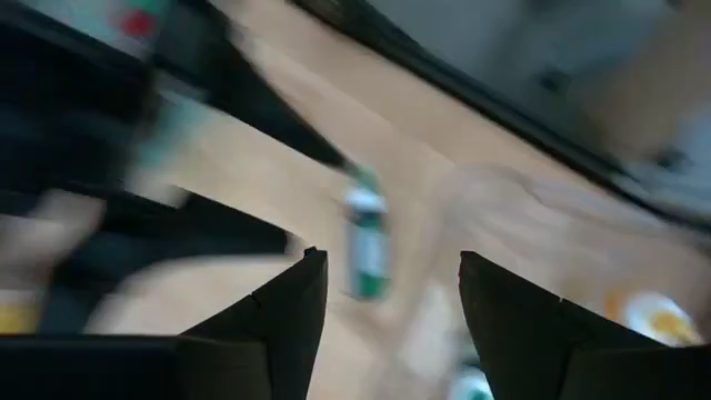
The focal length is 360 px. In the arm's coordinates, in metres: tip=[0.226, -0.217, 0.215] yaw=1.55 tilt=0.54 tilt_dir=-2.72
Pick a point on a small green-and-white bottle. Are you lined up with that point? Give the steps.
Small green-and-white bottle: pixel (367, 240)
Spot straight below the gripper: (432, 256)
Gap right in the picture ~ -0.061 m
Gap up in the picture ~ 0.015 m
Picture right, in the arm's axes = (cos(yaw), sin(yaw)) = (cos(1.55), sin(1.55)) = (0.021, 1.000)
Picture up, in the arm's axes = (-sin(yaw), cos(yaw)) = (-1.000, 0.021)
Move = gap right * picture right + gap up * picture up = -0.061 * (0.021, 1.000) + 0.015 * (-1.000, 0.021) = (-0.016, -0.061) m
Target = tip + move = (0.226, -0.217) + (-0.016, -0.061) = (0.210, -0.278) m
Distance to move = sqrt((-0.016)**2 + (-0.061)**2) = 0.063 m
Lined up (within 0.02 m)? 0.063 >= 0.02, so no
